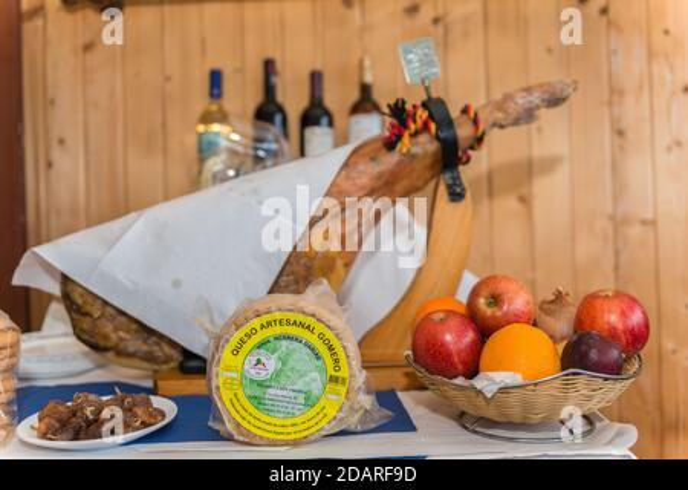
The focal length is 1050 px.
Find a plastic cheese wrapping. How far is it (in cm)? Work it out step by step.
Position in the image: (289, 371)
Edge pixels: (208, 369), (364, 375)
Span in pixels = sqrt((364 - 208)^2 + (375 - 369)^2) = 156 px
Actual span: about 14.8 cm
Depth = focal length * actual span / span in pixels = 1050 * 14.8 / 156 = 99.6 cm
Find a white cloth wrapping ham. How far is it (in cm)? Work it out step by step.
Position in the image: (207, 256)
Edge pixels: (17, 271), (424, 235)
Span in pixels = sqrt((424 - 17)^2 + (271 - 235)^2) = 409 px
Actual span: about 48.2 cm
Depth = focal length * actual span / span in pixels = 1050 * 48.2 / 409 = 123.7 cm
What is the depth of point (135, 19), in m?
1.660
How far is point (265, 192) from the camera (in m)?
1.261
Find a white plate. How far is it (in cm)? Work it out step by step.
Position in the image: (95, 443)
Edge pixels: (22, 440), (173, 418)
Span in pixels = sqrt((173 - 22)^2 + (440 - 418)^2) = 153 px
Actual span: about 14.8 cm
Depth = focal length * actual span / span in pixels = 1050 * 14.8 / 153 = 101.6 cm
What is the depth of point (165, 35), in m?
1.668
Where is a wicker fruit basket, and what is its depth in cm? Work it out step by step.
Position in the image: (535, 394)
Edge pixels: (428, 388), (627, 388)
Span in pixels = 627 - 428 = 199 px
Actual span: about 18.4 cm
Depth = focal length * actual span / span in pixels = 1050 * 18.4 / 199 = 97.1 cm
